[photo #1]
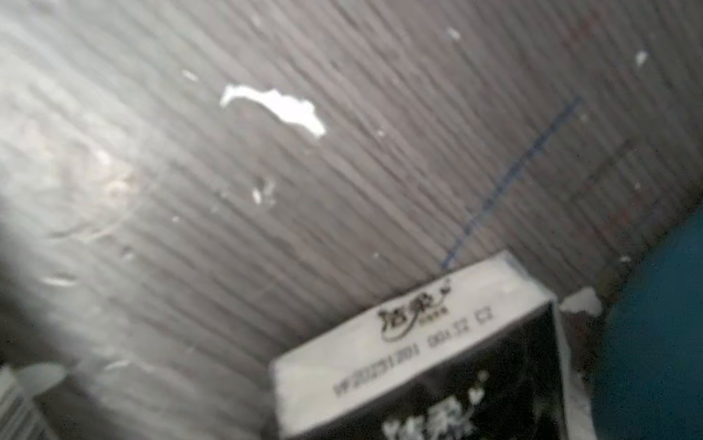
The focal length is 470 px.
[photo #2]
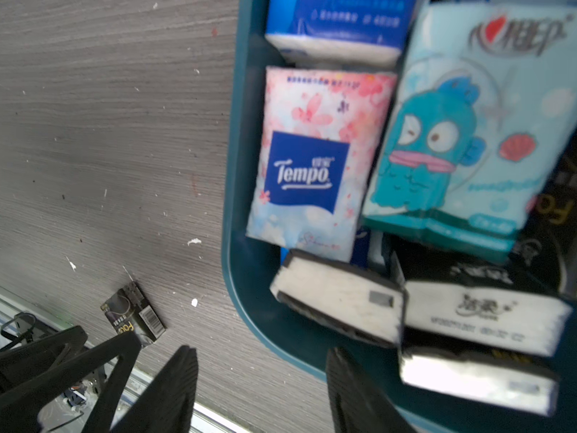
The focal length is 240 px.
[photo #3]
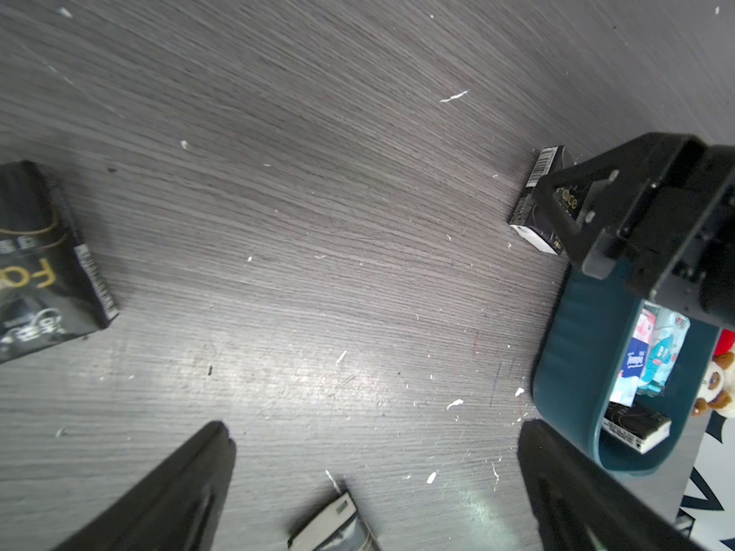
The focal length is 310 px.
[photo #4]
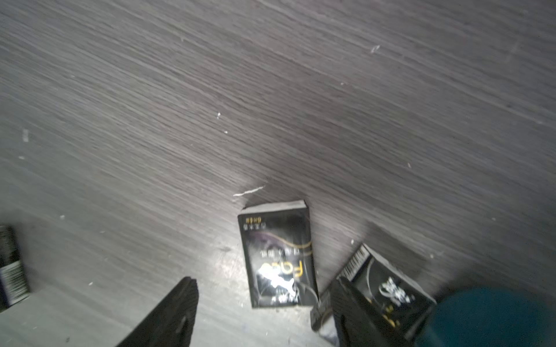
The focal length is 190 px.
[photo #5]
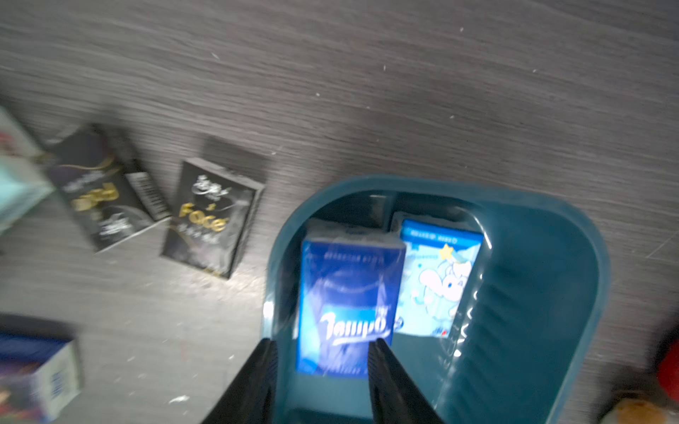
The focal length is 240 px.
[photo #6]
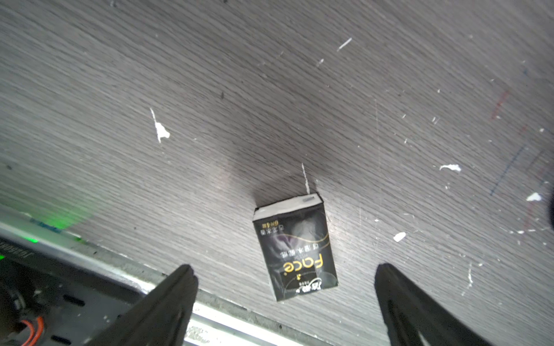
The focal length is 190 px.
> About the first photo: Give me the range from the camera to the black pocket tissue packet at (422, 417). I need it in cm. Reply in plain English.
From the lens, the black pocket tissue packet at (422, 417) is about 7.6 centimeters away.
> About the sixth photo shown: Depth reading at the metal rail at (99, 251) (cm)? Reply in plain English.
The metal rail at (99, 251) is at a depth of 14.5 centimeters.
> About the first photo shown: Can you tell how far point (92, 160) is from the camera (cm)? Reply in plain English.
Point (92, 160) has a depth from the camera of 7.6 centimeters.
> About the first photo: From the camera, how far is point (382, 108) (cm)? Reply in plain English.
In camera coordinates, point (382, 108) has a depth of 7.7 centimeters.
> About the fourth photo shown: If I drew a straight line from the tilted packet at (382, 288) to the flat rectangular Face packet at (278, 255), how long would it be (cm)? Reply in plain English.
The tilted packet at (382, 288) and the flat rectangular Face packet at (278, 255) are 6.9 centimeters apart.
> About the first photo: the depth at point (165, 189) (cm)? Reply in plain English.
The estimated depth of point (165, 189) from the camera is 7.9 centimeters.
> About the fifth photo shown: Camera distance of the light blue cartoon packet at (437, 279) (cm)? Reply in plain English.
The camera's distance to the light blue cartoon packet at (437, 279) comes out to 14.9 centimeters.
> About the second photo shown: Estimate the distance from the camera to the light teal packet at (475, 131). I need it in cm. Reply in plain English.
The picture puts the light teal packet at (475, 131) at a depth of 8.4 centimeters.
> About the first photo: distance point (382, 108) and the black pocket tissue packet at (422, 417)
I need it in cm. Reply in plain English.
The distance from point (382, 108) to the black pocket tissue packet at (422, 417) is 4.7 centimeters.
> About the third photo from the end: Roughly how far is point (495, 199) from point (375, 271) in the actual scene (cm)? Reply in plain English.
The segment joining point (495, 199) and point (375, 271) has a length of 9.4 centimeters.
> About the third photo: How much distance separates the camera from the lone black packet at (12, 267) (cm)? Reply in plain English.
The range from the camera to the lone black packet at (12, 267) is 10.9 centimeters.
